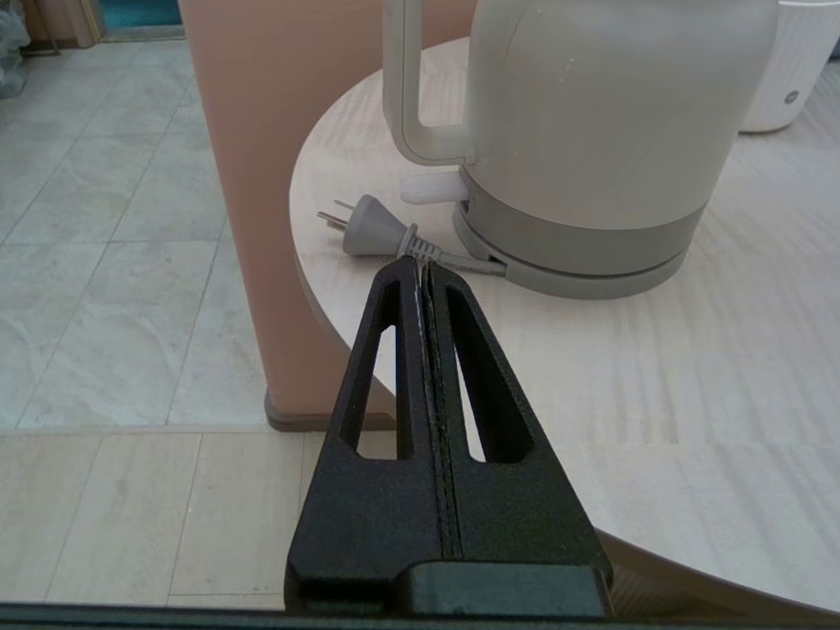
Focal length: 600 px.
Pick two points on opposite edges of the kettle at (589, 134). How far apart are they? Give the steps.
Real size ≈ 16.4 cm
Endpoints: (392, 134), (736, 134)
Size in the image = 736 - 392 = 344 px
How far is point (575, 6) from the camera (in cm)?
24.5
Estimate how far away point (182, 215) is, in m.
1.65
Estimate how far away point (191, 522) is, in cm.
103.7
